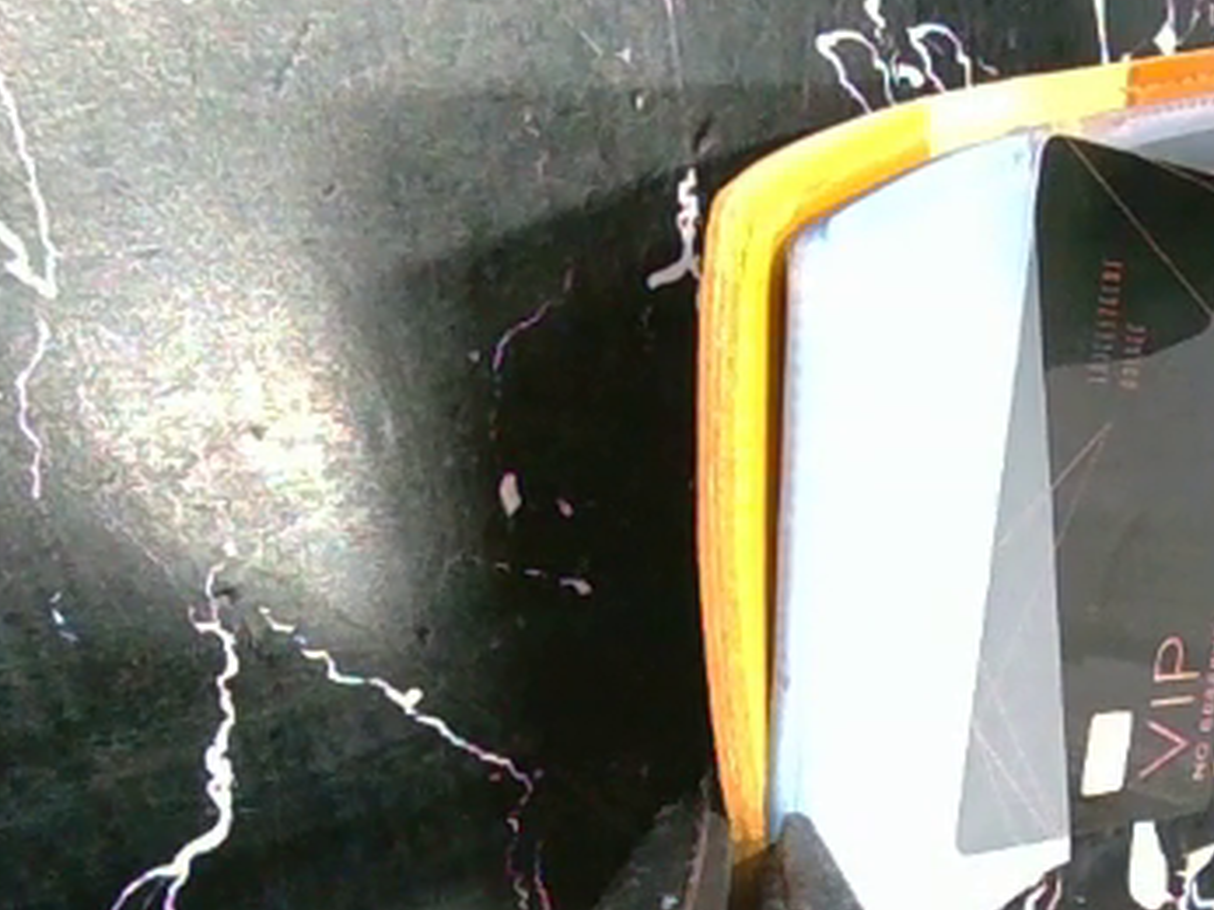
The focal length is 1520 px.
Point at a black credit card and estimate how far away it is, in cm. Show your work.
Location: (1156, 348)
Edge pixels: (1159, 162), (1159, 813)
Span in the image = 813 - 162 = 651 px
Real span ≈ 8.6 cm
Distance from the camera = focal length * real span / span in the image = 1520 * 8.6 / 651 = 20.1 cm
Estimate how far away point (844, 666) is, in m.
0.16
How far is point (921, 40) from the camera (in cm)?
16.8
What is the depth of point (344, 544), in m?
0.14
